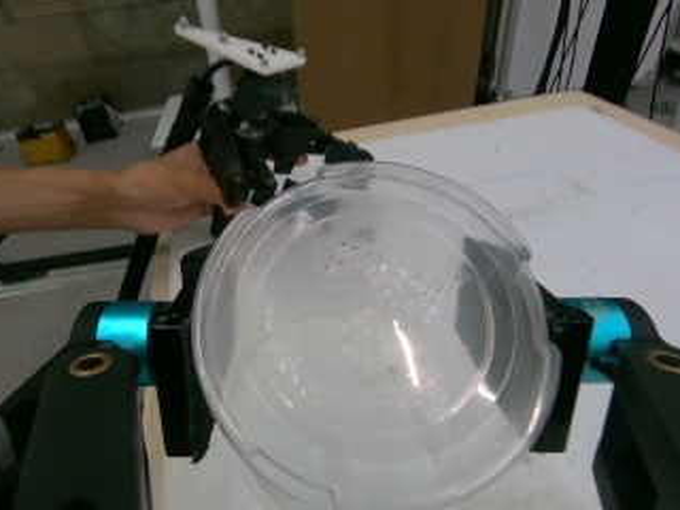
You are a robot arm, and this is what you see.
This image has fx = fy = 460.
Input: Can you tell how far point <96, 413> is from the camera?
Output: In camera coordinates, point <96, 413> has a depth of 2.3 in.
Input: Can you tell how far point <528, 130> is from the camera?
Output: In camera coordinates, point <528, 130> has a depth of 21.5 in.
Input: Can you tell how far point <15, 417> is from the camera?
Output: In camera coordinates, point <15, 417> has a depth of 2.6 in.
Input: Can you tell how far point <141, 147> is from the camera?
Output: In camera coordinates, point <141, 147> has a depth of 68.8 in.
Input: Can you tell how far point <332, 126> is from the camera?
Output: In camera coordinates, point <332, 126> has a depth of 75.6 in.
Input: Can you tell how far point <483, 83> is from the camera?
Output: In camera coordinates, point <483, 83> has a depth of 81.9 in.
